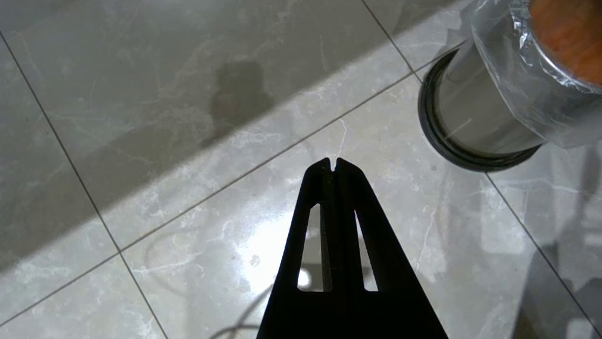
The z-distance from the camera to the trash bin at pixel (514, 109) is 17.2 inches.
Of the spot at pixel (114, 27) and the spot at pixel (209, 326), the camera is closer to the spot at pixel (209, 326).
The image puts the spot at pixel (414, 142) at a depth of 27.3 inches.
